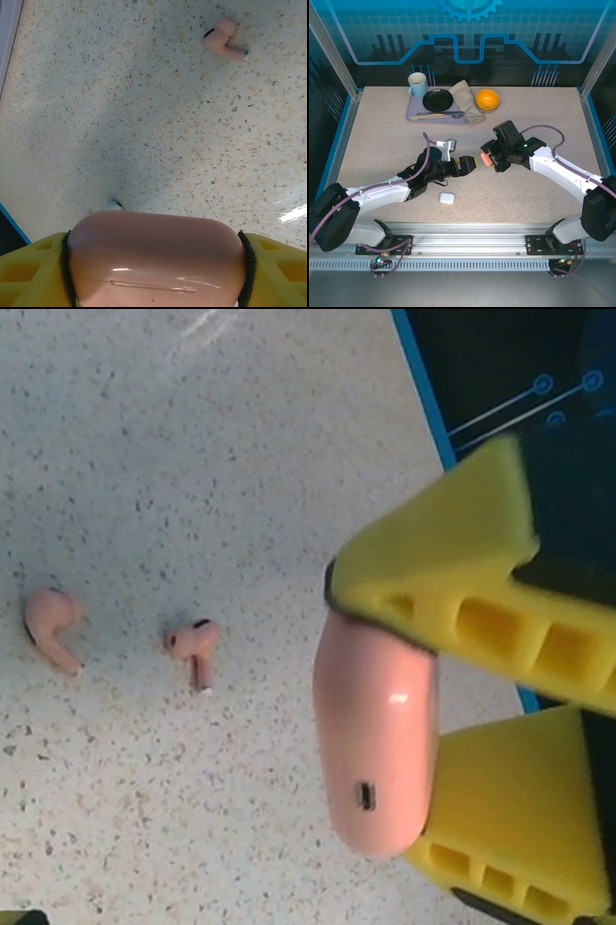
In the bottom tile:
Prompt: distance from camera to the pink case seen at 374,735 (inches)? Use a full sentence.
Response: The camera sees the pink case seen at 374,735 at a depth of 4.8 inches.

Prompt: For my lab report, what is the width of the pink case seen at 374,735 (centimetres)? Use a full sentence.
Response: The pink case seen at 374,735 is roughly 2.2 centimetres across.

